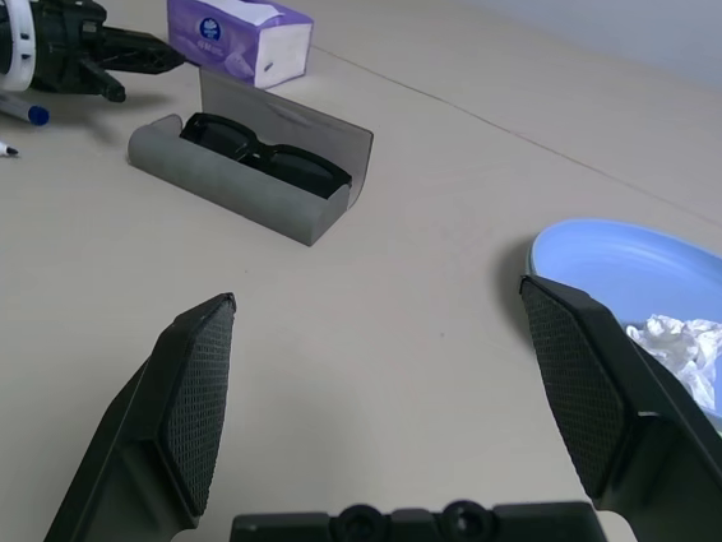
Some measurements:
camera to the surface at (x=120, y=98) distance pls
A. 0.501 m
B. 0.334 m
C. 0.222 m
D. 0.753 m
B
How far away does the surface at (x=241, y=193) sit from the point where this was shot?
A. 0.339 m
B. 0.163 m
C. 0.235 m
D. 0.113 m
A
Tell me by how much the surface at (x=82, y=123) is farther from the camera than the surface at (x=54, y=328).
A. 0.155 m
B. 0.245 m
A
